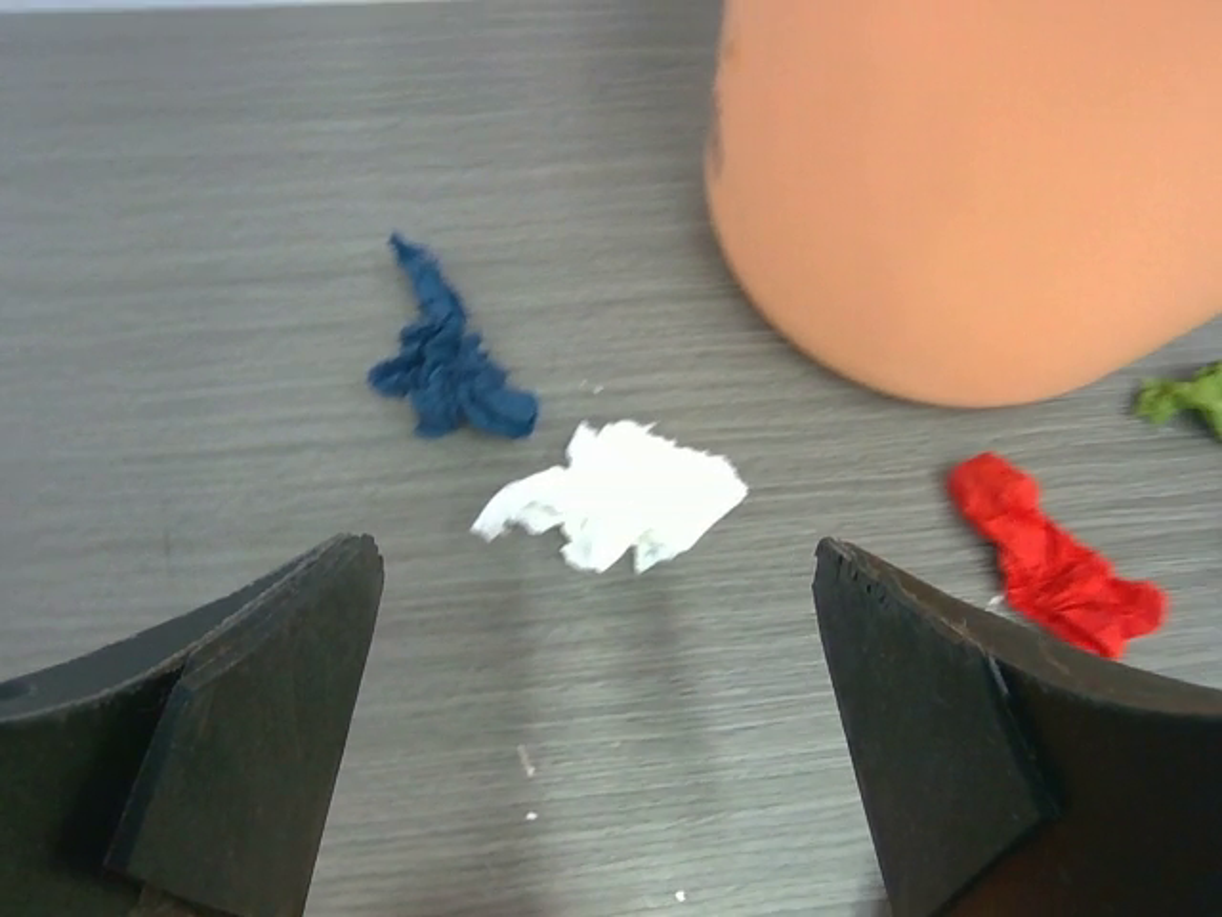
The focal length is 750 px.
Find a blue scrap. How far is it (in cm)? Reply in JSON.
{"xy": [443, 371], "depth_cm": 27.8}
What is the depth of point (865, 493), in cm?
29.7
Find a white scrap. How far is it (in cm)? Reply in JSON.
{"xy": [634, 491], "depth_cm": 27.8}
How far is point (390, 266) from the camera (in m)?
0.32
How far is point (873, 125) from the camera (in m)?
0.20
